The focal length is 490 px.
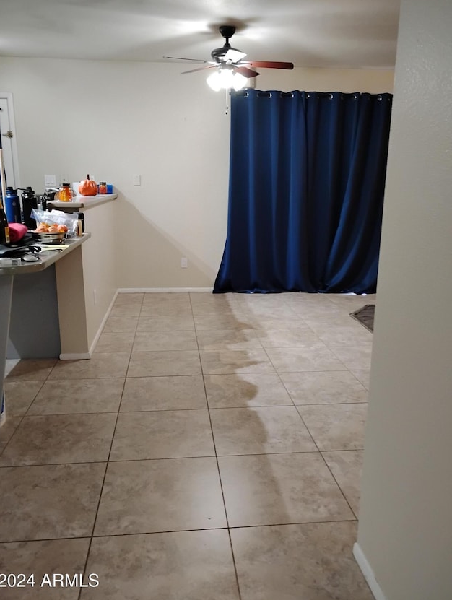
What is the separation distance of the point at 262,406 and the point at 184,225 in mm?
3006

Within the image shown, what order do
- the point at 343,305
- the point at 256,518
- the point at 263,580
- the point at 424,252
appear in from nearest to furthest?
the point at 424,252 → the point at 263,580 → the point at 256,518 → the point at 343,305

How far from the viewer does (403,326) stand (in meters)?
1.29

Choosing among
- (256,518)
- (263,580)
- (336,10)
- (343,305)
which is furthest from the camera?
(343,305)

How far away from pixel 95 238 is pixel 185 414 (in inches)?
73.3

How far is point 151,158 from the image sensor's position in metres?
5.08

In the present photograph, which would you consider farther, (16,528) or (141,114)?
(141,114)

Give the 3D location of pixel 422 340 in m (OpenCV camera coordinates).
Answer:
(0.48, 0.10, 1.19)

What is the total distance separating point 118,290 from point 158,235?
0.75 metres

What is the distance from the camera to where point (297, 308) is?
15.7 ft

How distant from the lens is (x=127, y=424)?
2.49 m

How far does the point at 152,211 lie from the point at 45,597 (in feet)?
13.7

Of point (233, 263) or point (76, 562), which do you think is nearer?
point (76, 562)

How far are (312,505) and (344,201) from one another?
3.92 m

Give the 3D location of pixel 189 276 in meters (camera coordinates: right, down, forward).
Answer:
(-0.41, -0.26, 5.44)

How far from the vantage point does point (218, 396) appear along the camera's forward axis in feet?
9.31

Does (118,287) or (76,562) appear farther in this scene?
(118,287)

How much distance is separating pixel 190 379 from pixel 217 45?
2925 mm

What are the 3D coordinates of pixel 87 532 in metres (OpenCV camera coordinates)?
(-0.49, 0.82, 1.73)

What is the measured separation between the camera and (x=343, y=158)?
205 inches

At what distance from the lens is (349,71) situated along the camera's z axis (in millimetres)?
5089

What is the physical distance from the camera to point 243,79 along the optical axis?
3868 mm

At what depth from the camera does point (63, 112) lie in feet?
16.0
